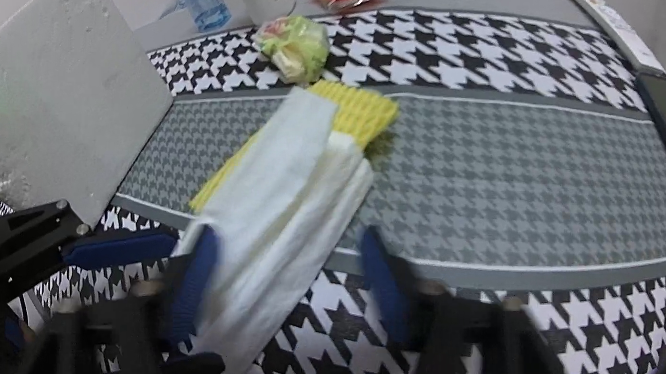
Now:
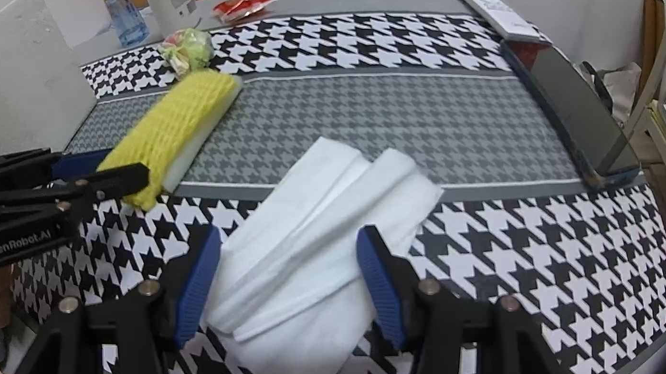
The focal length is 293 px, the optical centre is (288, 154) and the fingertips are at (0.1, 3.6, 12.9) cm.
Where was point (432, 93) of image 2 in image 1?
[591, 138]
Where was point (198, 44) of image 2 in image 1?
[313, 39]
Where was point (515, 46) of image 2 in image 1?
[649, 81]
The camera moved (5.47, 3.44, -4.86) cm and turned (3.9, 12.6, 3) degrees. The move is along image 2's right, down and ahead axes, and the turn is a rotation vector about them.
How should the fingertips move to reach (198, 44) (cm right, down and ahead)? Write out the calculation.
In image 1: (313, 39)
Lens distortion: too large to triangulate
Estimated depth ~ 25.6 cm
Right of the camera ~ -8.5 cm
Down from the camera ~ -10.5 cm
From the fingertips = (right, down, depth) - fingertips = (-8.5, -10.5, 25.6) - (0.1, 3.6, 12.9) = (-8.6, -14.1, 12.7) cm
If I closed now, would that point be between the fingertips? no
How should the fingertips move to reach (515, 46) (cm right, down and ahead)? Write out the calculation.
In image 1: (649, 81)
Lens distortion: too large to triangulate
Estimated depth ~ 19.8 cm
Right of the camera ~ 21.2 cm
Down from the camera ~ -10.1 cm
From the fingertips = (right, down, depth) - fingertips = (21.2, -10.1, 19.8) - (0.1, 3.6, 12.9) = (21.1, -13.7, 6.9) cm
If I closed now, would that point be between the fingertips? no
